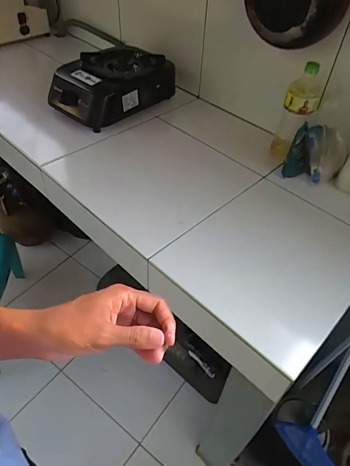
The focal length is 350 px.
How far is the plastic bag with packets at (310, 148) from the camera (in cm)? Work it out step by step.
Opposite edges: (286, 155), (347, 155)
True size ≈ 14.8 cm
Apparent size = 347 - 286 = 61 px
Depth = focal length × true size / apparent size = 350 × 14.8 / 61 = 84.9 cm
